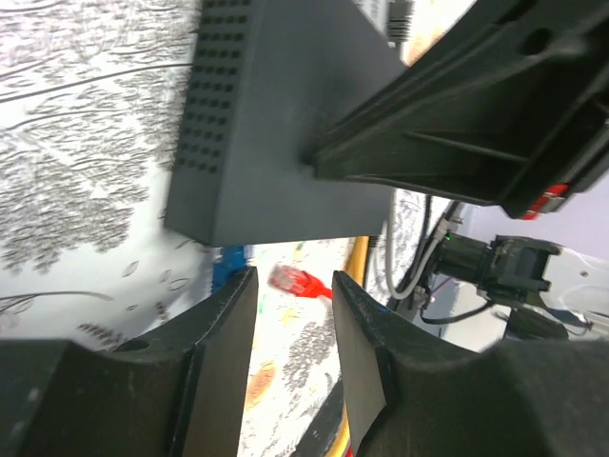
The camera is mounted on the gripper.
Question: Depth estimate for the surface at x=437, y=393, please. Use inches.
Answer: 1.9

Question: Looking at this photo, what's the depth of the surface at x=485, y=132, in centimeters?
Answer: 14.2

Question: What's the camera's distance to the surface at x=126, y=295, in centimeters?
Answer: 12.5

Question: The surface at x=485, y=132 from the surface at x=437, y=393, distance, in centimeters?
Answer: 12.4

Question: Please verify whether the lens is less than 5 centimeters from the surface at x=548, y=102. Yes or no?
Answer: No.

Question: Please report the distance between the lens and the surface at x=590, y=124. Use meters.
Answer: 0.123

